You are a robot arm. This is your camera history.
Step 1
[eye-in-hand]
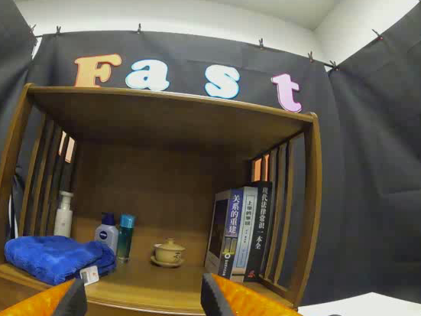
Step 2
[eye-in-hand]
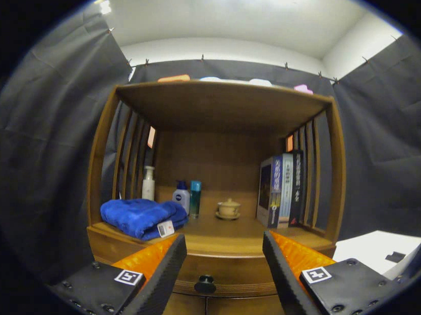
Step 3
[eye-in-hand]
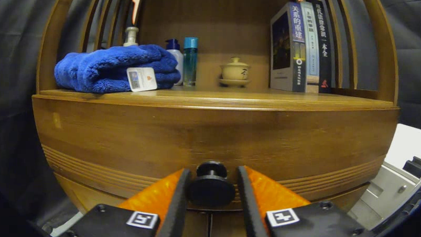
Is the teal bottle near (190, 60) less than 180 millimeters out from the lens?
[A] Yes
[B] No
B
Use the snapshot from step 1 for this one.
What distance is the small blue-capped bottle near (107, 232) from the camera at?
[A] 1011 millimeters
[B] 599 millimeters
B
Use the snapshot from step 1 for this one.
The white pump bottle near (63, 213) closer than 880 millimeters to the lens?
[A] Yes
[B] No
A
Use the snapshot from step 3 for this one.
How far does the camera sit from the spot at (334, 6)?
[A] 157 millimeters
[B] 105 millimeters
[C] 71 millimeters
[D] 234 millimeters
D
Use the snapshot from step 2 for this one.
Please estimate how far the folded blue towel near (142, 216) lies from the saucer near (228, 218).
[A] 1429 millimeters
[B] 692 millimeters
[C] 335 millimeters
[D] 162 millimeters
C
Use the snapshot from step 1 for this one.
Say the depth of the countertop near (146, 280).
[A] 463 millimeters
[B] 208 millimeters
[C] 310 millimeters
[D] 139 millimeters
A
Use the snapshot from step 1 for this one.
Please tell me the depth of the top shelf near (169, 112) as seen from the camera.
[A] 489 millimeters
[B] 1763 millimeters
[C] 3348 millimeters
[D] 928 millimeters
A
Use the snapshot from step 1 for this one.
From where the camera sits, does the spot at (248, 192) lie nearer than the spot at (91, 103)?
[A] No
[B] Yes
A
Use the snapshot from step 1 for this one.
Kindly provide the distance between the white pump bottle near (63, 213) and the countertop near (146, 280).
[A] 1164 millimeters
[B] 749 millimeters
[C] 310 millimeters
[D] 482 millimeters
C
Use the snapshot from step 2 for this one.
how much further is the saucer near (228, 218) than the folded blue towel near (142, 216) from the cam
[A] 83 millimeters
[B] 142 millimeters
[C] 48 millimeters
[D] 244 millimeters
D
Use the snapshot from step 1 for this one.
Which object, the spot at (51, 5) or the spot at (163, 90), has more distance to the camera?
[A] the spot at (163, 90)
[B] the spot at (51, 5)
B
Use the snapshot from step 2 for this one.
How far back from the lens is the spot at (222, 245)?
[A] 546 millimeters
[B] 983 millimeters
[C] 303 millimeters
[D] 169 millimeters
C
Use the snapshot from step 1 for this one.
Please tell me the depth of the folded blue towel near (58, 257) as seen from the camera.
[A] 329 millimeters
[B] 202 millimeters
A
